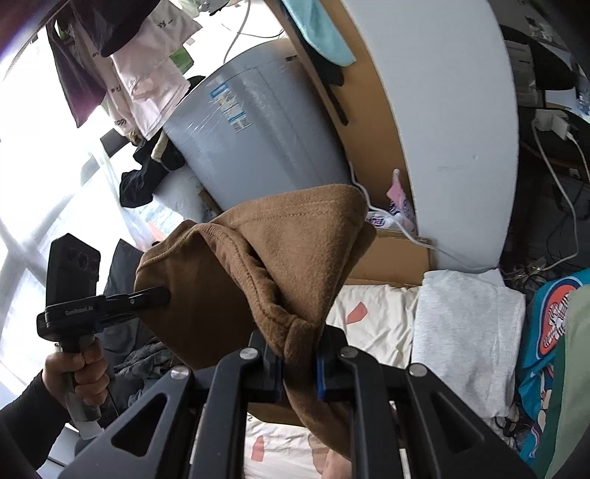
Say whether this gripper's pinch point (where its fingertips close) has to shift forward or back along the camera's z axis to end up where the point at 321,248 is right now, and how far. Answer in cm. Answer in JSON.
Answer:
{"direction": "back", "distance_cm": 3.1}

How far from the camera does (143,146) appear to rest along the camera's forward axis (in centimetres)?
71.7

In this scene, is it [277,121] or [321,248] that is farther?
[277,121]

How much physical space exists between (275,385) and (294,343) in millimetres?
17

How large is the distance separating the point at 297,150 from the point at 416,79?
436mm

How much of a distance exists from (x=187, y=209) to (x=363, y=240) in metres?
0.914

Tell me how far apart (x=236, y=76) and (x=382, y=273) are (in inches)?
27.91

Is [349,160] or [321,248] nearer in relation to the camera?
[321,248]

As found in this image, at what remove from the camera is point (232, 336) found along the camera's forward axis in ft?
0.518

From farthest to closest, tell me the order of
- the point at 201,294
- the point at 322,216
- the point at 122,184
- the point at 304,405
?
the point at 122,184 > the point at 201,294 > the point at 322,216 > the point at 304,405

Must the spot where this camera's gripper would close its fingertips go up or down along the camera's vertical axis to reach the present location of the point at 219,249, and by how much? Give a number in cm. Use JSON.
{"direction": "up", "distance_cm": 3.7}

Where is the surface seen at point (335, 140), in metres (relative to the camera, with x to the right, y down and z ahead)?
(0.145, -0.414, 0.777)

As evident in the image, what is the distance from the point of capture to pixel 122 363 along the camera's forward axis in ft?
2.151

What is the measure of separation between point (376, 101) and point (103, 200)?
1155mm

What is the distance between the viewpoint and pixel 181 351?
152mm

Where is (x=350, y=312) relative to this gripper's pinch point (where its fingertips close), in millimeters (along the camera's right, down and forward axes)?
(169, 156, 558)

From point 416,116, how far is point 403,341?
531mm

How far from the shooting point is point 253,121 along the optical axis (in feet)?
1.775

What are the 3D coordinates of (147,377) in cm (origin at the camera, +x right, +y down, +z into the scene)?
(-59.5, 50.6, 66.0)

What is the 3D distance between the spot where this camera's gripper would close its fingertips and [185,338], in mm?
95

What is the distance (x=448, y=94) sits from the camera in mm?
237

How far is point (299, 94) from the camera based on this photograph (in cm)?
61.9

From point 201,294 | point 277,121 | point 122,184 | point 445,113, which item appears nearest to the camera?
point 201,294

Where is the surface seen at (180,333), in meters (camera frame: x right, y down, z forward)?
(-0.089, 0.064, 0.152)

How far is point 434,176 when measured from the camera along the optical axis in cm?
36.8

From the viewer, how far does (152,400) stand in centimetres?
4.3
